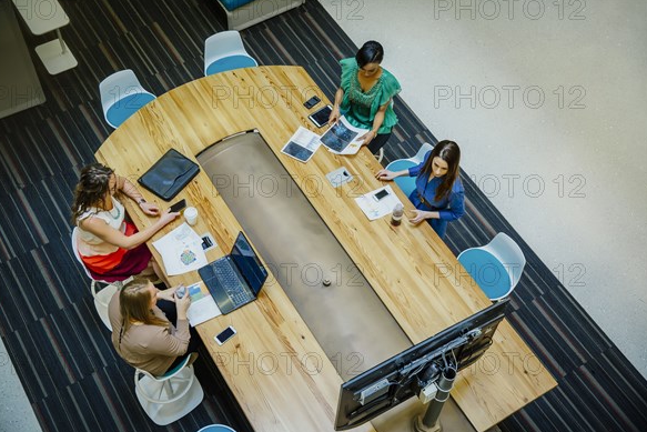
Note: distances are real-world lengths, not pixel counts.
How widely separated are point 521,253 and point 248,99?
95.0 inches

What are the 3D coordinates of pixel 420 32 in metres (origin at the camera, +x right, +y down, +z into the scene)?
(1.04, -1.97, 7.25)

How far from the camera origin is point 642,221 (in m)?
6.21

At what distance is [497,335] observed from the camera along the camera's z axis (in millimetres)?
4399

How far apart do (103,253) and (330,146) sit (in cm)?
183

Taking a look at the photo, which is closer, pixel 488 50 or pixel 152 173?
pixel 152 173

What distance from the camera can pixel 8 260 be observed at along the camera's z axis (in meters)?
5.56

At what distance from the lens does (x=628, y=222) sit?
6199mm

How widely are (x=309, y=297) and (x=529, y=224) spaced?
99.9 inches

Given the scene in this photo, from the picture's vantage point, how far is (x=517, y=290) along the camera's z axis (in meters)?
5.74

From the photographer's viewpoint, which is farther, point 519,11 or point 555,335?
point 519,11

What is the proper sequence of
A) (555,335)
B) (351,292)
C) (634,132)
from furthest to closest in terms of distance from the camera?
(634,132) → (555,335) → (351,292)

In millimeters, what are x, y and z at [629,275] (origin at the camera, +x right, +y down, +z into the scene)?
(2683, 525, 5917)

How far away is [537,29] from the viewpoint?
24.5ft

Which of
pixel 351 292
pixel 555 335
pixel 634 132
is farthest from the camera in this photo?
pixel 634 132

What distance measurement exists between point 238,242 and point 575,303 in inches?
119

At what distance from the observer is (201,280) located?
178 inches

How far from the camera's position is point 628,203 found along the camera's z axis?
6.31 m

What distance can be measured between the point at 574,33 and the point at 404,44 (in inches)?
76.5

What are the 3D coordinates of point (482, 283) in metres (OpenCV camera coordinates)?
(1.18, 0.50, 5.02)

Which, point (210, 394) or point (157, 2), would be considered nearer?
point (210, 394)

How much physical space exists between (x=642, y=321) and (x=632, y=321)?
0.09m

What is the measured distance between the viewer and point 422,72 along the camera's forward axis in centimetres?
699
